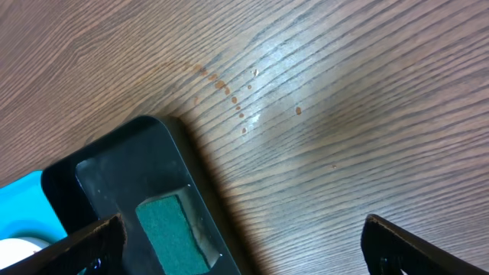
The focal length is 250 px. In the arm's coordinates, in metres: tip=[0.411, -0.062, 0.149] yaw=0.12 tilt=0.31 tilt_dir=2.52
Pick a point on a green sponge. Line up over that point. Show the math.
Green sponge: pixel (160, 213)
Going straight down, the gripper lands at: (280, 138)
Offset right in the picture: about -0.118 m
Offset up in the picture: about -0.080 m
Picture right, in the arm's axes = (cos(yaw), sin(yaw)) = (cos(0.12), sin(0.12)) = (0.993, 0.120)
Picture up, in the arm's axes = (-sin(yaw), cos(yaw)) = (-0.120, 0.993)
Move = offset right * picture right + offset up * picture up = -0.118 * (0.993, 0.120) + (-0.080) * (-0.120, 0.993) = (-0.108, -0.094) m
New position = tip + move = (0.411, -0.062) + (-0.108, -0.094) = (0.303, -0.156) m
Length of the move = sqrt((-0.108)^2 + (-0.094)^2) = 0.143 m
Lined up to begin with (within 0.02 m)? 0.143 >= 0.02, so no
